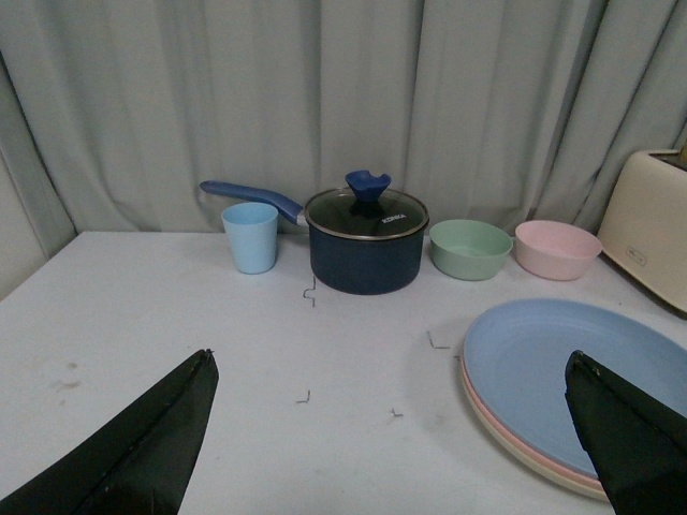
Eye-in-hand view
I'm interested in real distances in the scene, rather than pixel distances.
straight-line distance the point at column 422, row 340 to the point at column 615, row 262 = 36.3 cm.
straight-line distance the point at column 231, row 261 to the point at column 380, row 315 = 25.2 cm.
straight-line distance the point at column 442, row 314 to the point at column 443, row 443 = 19.3 cm.
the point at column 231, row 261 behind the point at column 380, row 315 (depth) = 11.1 cm.
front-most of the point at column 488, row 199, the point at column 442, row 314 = The point at column 442, row 314.
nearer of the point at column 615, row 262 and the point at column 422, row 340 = The point at column 422, row 340.
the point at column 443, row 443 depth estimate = 37.5 cm.
